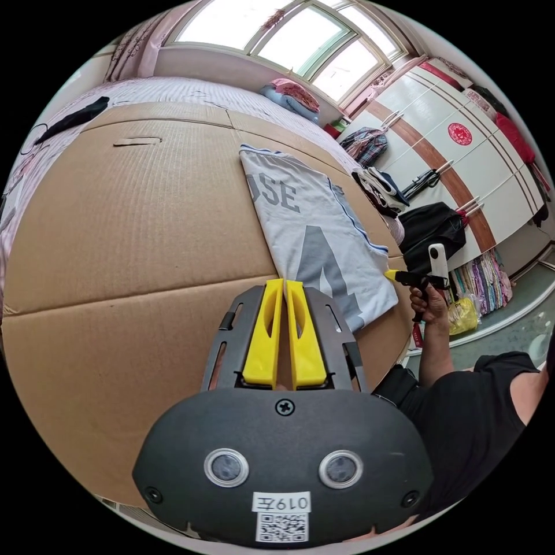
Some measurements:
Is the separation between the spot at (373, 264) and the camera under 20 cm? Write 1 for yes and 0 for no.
0
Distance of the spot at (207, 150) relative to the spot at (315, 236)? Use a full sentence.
From the spot at (315, 236) to the spot at (207, 150) it is 42 cm.
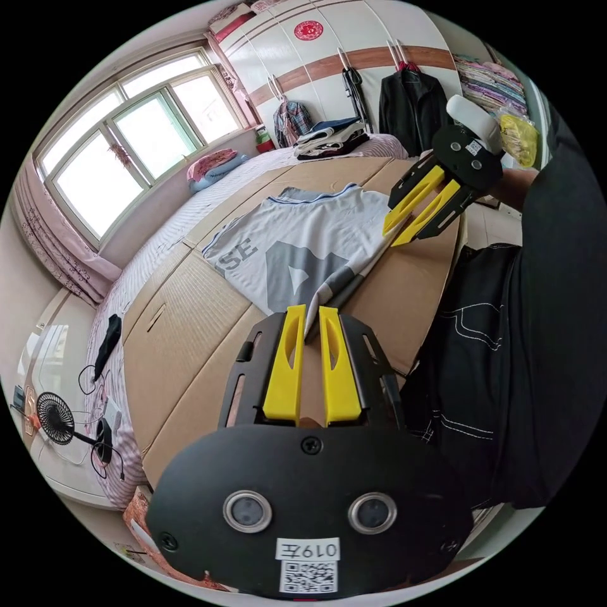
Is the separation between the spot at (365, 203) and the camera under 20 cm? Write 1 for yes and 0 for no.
0
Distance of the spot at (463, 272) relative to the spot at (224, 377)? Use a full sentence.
From the spot at (224, 377) to the spot at (463, 272) it is 62 cm.
